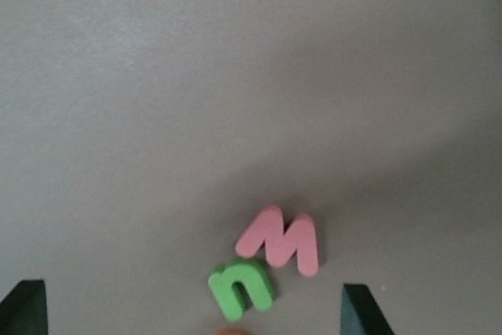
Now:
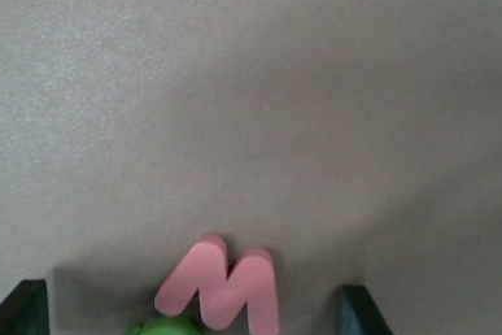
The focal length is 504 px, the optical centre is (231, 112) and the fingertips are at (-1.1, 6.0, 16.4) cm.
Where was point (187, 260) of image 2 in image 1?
[258, 220]
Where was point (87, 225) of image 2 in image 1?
[175, 180]
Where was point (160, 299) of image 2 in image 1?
[239, 245]
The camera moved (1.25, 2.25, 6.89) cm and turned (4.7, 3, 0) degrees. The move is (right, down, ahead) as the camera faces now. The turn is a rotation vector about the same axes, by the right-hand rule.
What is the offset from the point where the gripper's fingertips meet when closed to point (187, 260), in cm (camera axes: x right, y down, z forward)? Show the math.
Match in image 1: (258, 220)
Lens distortion: small
With the camera's turn undone = (258, 220) rotated by (-4.7, -3, 0) degrees = (232, 264)
Disparity in x = 232 - 187 = 45 px
Pixels from centre = 232 - 231 = 1 px
Depth = (focal length * move right - pixels from centre * move ahead) / disparity = (504 * 1.25 - 1 * 6.89) / 45 = (630 - 6.89) / 45 = 623.11 / 45 = 13.8 cm
Right of the camera = (x - centre x) * depth / focal length = (187 - 231) * 13.8 / 504 = -1.2 cm
Down from the camera = (y - centre y) * depth / focal length = (260 - 112) * 13.8 / 504 = 4.1 cm
Offset = (right, down, depth) - fingertips = (-1.2, 4.1, 13.8) - (-1.1, 6.0, 16.4) = (-0.1, -1.9, -2.6) cm
If I closed now, would that point be between the fingertips? no
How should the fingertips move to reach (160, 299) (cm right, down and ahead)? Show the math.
Match in image 1: (239, 245)
Lens distortion: small
With the camera's turn undone = (239, 245) rotated by (-4.7, -3, 0) degrees = (212, 290)
Disparity in x = 212 - 160 = 52 px
Pixels from centre = 212 - 231 = -19 px
Depth = (focal length * move right - pixels from centre * move ahead) / disparity = (504 * 1.25 - (-19) * 6.89) / 52 = (630 - (-130.91)) / 52 = 760.91 / 52 = 14.6 cm
Right of the camera = (x - centre x) * depth / focal length = (160 - 231) * 14.6 / 504 = -2.1 cm
Down from the camera = (y - centre y) * depth / focal length = (299 - 112) * 14.6 / 504 = 5.4 cm
Offset = (right, down, depth) - fingertips = (-2.1, 5.4, 14.6) - (-1.1, 6.0, 16.4) = (-1.0, -0.6, -1.8) cm
If I closed now, would that point be between the fingertips? yes
